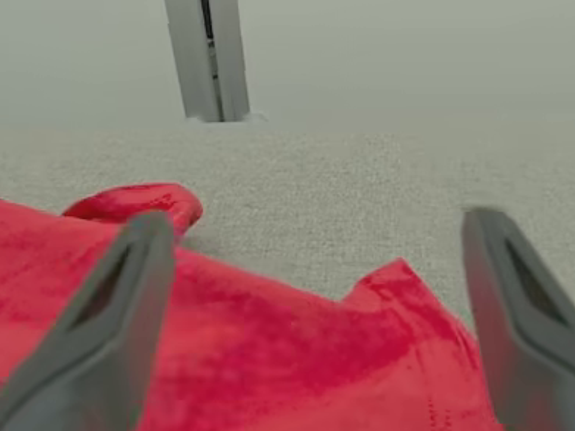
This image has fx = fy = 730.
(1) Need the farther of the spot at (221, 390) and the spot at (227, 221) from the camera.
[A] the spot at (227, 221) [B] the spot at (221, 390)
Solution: A
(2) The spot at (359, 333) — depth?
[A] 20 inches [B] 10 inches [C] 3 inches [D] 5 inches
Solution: B
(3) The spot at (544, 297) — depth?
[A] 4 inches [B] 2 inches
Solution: A
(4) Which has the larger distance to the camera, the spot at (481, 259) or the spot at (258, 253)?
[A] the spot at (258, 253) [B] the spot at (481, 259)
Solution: A
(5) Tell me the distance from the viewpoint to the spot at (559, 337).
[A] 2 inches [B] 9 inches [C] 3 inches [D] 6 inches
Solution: C
